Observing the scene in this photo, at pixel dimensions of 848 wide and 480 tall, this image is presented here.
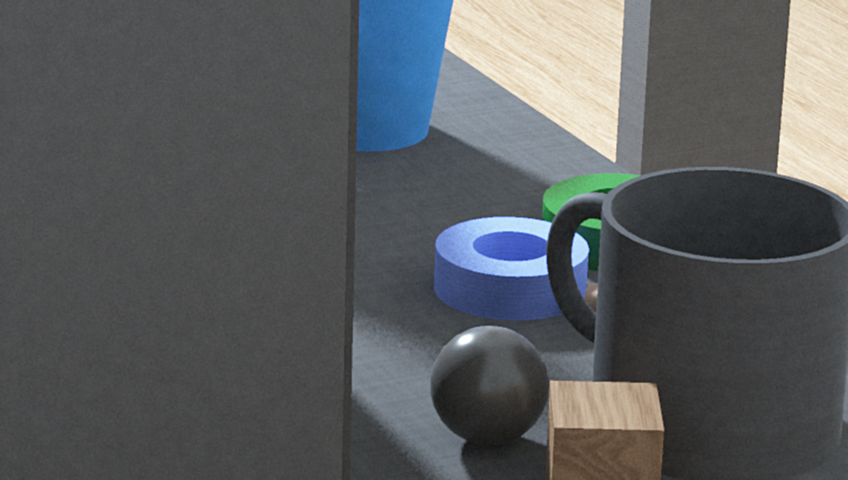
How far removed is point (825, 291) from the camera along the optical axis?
1013 millimetres

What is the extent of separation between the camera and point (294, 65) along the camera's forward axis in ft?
2.782

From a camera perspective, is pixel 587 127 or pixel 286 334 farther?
pixel 587 127

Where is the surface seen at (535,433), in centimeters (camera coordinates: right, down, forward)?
(4.1, 7.1, 106.1)

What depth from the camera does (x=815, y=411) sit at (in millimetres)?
1031

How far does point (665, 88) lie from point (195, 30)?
2.302 meters

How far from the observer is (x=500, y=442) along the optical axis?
3.415ft

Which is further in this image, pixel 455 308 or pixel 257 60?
pixel 455 308

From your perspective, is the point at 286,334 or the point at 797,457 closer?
the point at 286,334

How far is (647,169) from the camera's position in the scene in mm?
3145

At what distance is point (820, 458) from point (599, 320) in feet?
0.305

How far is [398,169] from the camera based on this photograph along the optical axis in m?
1.305

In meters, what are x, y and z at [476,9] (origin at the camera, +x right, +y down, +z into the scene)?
(0.077, -0.338, 4.270)

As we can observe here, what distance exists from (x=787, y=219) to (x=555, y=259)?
0.089 m

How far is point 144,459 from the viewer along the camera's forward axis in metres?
0.890

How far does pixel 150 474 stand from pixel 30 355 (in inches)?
2.14

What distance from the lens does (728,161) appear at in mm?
3189
